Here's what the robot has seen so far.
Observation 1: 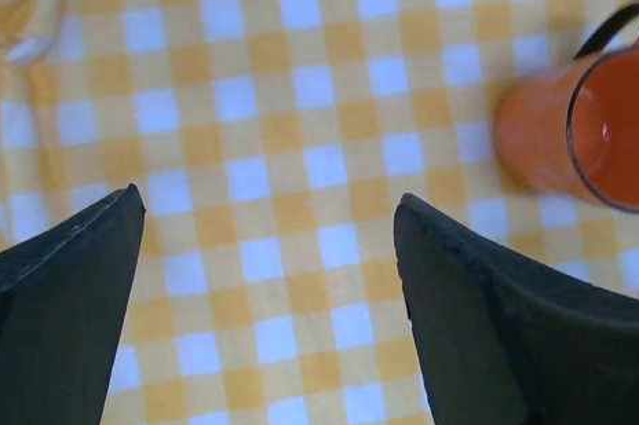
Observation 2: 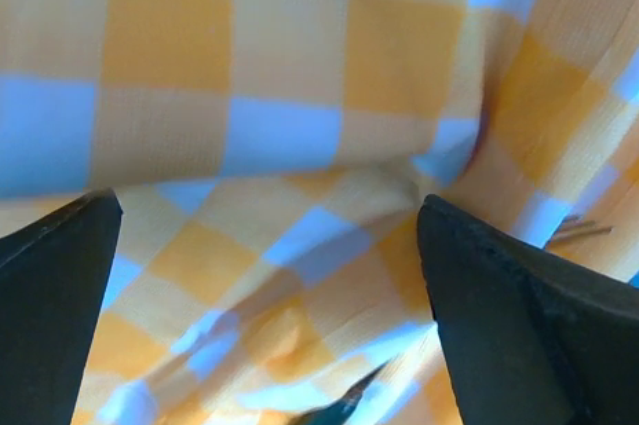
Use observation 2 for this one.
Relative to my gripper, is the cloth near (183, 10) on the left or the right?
left

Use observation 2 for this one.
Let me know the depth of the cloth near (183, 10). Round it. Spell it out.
twelve centimetres

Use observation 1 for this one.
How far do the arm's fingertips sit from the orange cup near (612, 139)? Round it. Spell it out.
thirty-one centimetres

